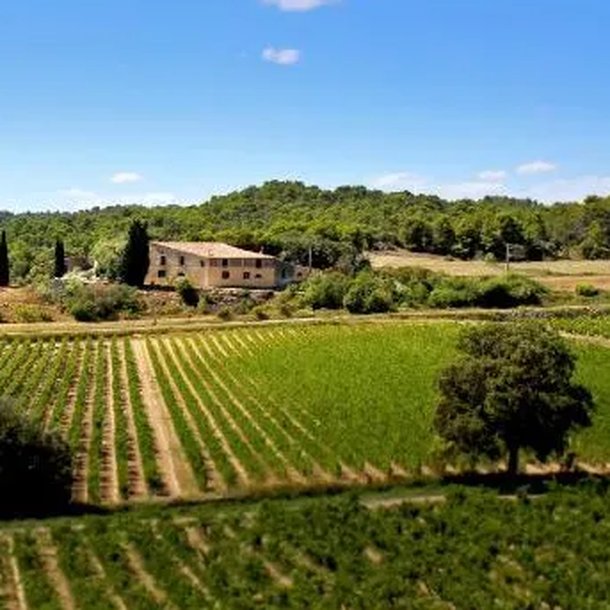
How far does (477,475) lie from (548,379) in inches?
224

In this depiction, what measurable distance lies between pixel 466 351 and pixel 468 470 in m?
5.55

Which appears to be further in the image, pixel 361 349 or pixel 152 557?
pixel 361 349

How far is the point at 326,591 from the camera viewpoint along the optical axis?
89.4 ft

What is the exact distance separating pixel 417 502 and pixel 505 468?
27.3 ft

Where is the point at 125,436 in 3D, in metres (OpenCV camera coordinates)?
(-9.07, 6.63, 45.13)

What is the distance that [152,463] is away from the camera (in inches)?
1645

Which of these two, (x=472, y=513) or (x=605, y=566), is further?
(x=472, y=513)

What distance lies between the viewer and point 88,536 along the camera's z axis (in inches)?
1253

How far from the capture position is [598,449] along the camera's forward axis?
4634 centimetres

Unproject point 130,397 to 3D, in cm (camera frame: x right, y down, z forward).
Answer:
(-1067, 566, 5460)

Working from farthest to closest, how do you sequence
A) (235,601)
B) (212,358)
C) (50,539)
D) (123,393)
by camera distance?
(212,358)
(123,393)
(50,539)
(235,601)

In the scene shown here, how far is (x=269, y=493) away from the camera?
127ft

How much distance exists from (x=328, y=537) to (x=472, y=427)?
11.0 metres

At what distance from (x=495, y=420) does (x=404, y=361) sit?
79.3 ft

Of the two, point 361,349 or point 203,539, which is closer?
point 203,539

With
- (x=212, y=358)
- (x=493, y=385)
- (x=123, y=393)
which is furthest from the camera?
(x=212, y=358)

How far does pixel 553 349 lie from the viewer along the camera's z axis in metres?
41.7

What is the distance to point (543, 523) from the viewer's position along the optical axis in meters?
33.9

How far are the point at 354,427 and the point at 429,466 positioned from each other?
6.39m

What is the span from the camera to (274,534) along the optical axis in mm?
32377

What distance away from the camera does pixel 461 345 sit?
143 feet

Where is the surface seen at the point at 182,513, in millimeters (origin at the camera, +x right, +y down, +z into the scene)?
(-4908, 8239, 36013)
